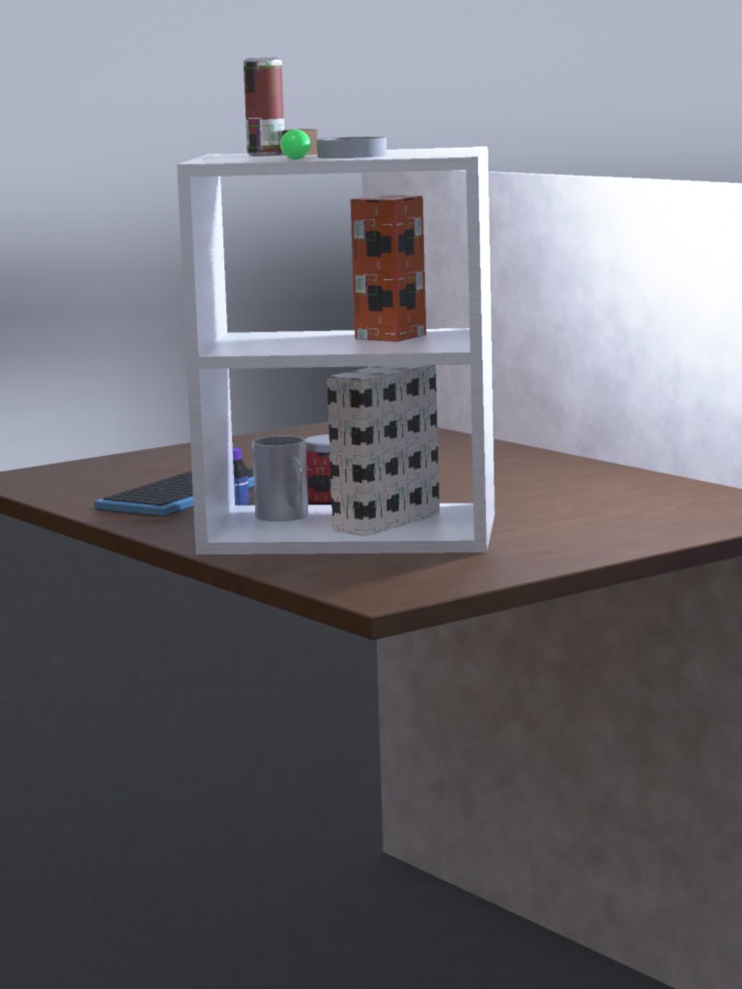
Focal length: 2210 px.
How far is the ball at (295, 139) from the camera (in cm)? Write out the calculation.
Real size ≈ 3.8 cm
Endpoints: (295, 129), (295, 158)
Apparent size = 158 - 129 = 29 px
Depth = focal length × real size / apparent size = 2210 × 3.8 / 29 = 289.6 cm
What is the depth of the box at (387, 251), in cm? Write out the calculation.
Real size ≈ 20.1 cm
Endpoints: (386, 195), (390, 341)
Apparent size = √((390 - 386)² + (341 - 195)²) = 146 px
Depth = focal length × real size / apparent size = 2210 × 20.1 / 146 = 304.3 cm
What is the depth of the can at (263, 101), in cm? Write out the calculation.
Real size ≈ 13.3 cm
Endpoints: (262, 58), (266, 156)
Apparent size = √((266 - 262)² + (156 - 58)²) = 98 px
Depth = focal length × real size / apparent size = 2210 × 13.3 / 98 = 299.9 cm
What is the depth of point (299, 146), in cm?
293.6
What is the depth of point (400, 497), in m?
3.088
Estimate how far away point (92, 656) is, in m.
5.728
